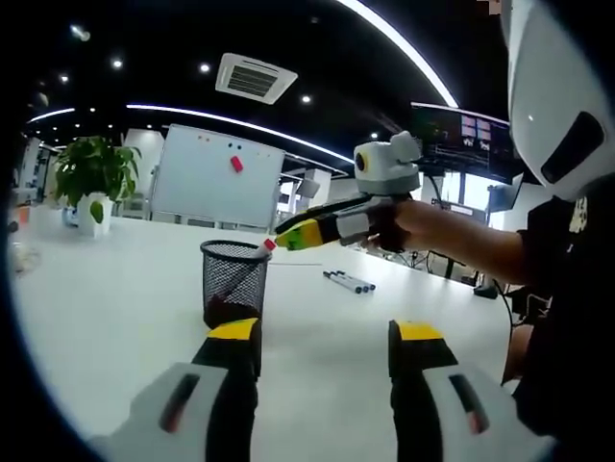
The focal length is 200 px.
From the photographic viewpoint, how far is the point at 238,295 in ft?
0.669

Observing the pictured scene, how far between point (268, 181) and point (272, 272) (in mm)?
1087

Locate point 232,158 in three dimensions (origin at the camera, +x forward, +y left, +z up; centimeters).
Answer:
(124.1, 61.4, 52.6)

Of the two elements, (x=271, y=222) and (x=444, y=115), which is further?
(x=271, y=222)

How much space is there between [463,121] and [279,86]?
2289mm

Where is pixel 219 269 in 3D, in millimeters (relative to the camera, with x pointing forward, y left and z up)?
(193, 106, -37)

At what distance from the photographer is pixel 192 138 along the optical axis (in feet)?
3.451

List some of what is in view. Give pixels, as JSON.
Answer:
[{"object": "long white table", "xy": [116, 289]}, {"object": "white pot", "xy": [94, 218]}]

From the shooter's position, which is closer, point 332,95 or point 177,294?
point 177,294

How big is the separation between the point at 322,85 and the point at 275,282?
3.067 meters

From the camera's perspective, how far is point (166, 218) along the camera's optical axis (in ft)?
4.815

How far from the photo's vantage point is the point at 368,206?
0.222m

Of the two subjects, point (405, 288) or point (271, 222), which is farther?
point (271, 222)

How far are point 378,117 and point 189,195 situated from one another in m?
3.389

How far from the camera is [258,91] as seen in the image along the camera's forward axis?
2231 millimetres

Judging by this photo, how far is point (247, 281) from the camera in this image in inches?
8.15

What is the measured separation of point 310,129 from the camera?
405.5cm

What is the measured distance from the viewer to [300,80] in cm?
232.9
